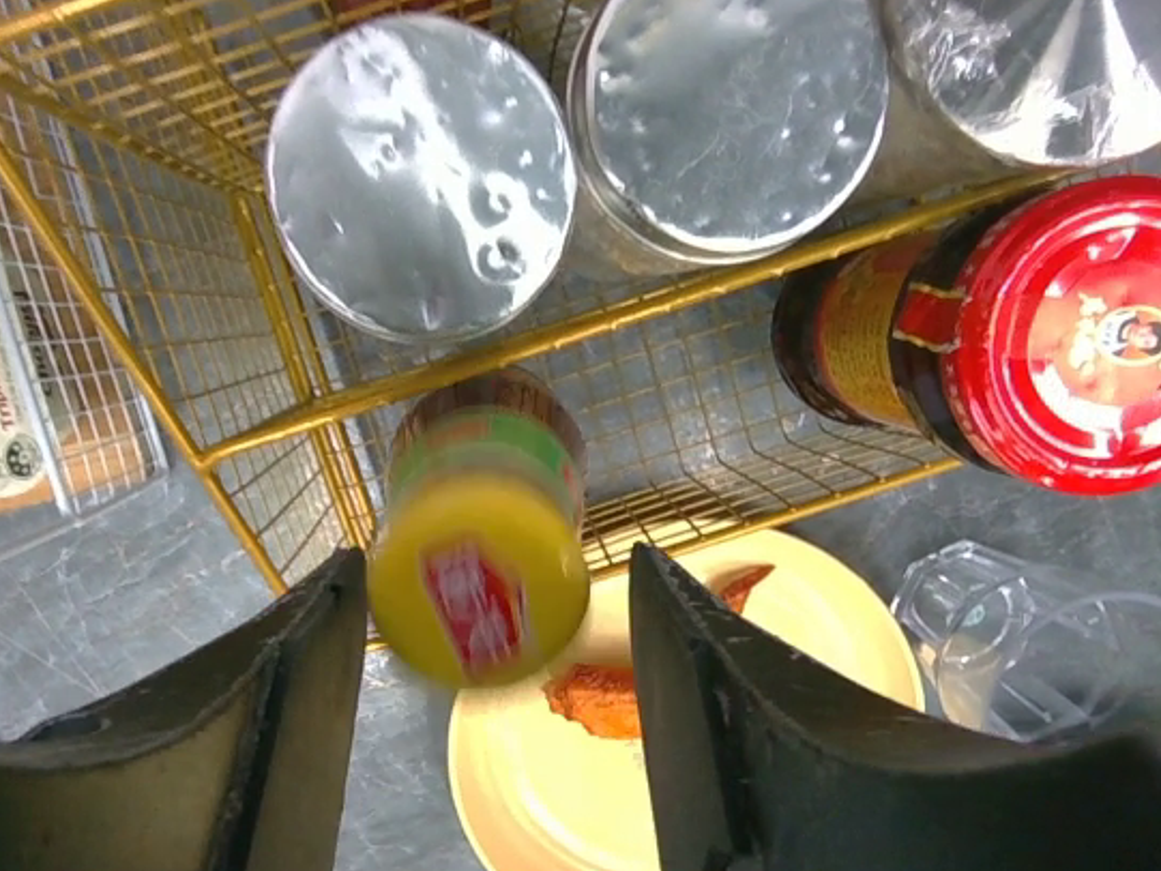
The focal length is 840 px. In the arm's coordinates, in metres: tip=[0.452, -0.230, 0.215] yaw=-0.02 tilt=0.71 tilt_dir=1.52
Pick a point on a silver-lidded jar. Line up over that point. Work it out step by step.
Silver-lidded jar: pixel (421, 172)
Where the gripper would land: (495, 568)
Gap right in the image ≈ -0.012 m
Gap up in the image ≈ 0.070 m
Image right, in the arm's axes = (cos(yaw), sin(yaw)) = (cos(-0.02), sin(-0.02)) = (1.000, -0.020)
Image up, in the arm's axes = (-sin(yaw), cos(yaw)) = (0.020, 1.000)
Move = gap right · image right + gap up · image up = -0.012 · (1.000, -0.020) + 0.070 · (0.020, 1.000) = (-0.011, 0.070) m
Target = tip + move = (0.452, -0.230) + (-0.011, 0.070) = (0.441, -0.160) m
Length of the move = √((-0.011)² + 0.070²) = 0.071 m
Lined up already (within 0.02 m)? 0.071 ≥ 0.02, so no
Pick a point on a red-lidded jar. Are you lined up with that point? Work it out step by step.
Red-lidded jar: pixel (1007, 337)
Where the gripper would land: (495, 568)
Gap right in the image ≈ 0.104 m
Gap up in the image ≈ 0.040 m
Image right, in the arm's axes = (cos(yaw), sin(yaw)) = (cos(-0.02), sin(-0.02)) = (1.000, -0.020)
Image up, in the arm's axes = (-sin(yaw), cos(yaw)) = (0.020, 1.000)
Move = gap right · image right + gap up · image up = 0.104 · (1.000, -0.020) + 0.040 · (0.020, 1.000) = (0.105, 0.038) m
Target = tip + move = (0.452, -0.230) + (0.105, 0.038) = (0.557, -0.192) m
Length of the move = √(0.105² + 0.038²) = 0.112 m
Lined up (within 0.02 m)? 0.112 ≥ 0.02, so no
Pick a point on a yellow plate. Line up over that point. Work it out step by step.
Yellow plate: pixel (550, 799)
Where the gripper would land: (495, 568)
Gap right in the image ≈ 0.024 m
Gap up in the image ≈ -0.165 m
Image right, in the arm's axes = (cos(yaw), sin(yaw)) = (cos(-0.02), sin(-0.02)) = (1.000, -0.020)
Image up, in the arm's axes = (-sin(yaw), cos(yaw)) = (0.020, 1.000)
Move = gap right · image right + gap up · image up = 0.024 · (1.000, -0.020) + (-0.165) · (0.020, 1.000) = (0.021, -0.165) m
Target = tip + move = (0.452, -0.230) + (0.021, -0.165) = (0.473, -0.395) m
Length of the move = √(0.021² + (-0.165)²) = 0.166 m
Lined up already (within 0.02 m)? 0.166 ≥ 0.02, so no
